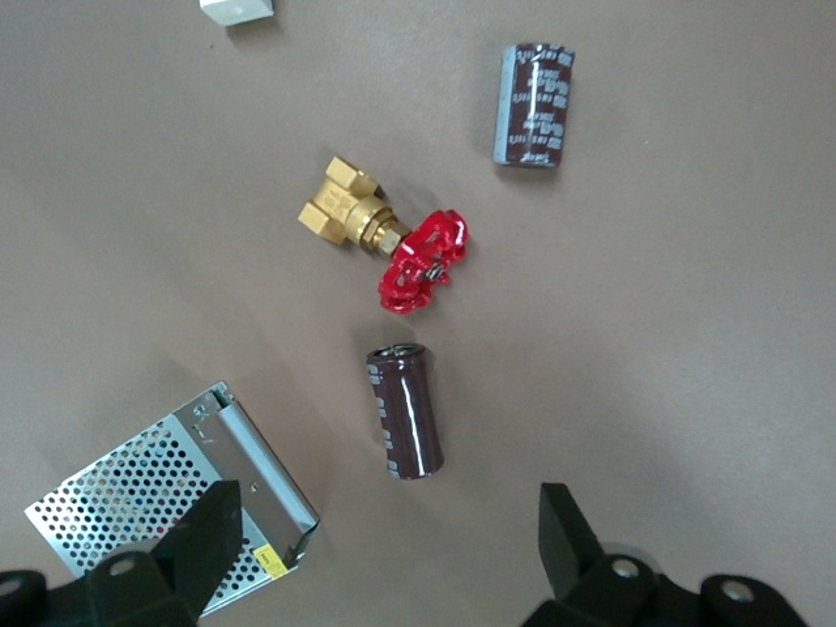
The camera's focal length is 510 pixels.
* **shift to point the fingers at the brown capacitor:** 0.2 centimetres to the right; 1.3 centimetres up
* **the red handwheel lateral position vs fingertips:** 1.1 centimetres to the right
* **forward gripper travel left to the brown capacitor:** 7.5 centimetres
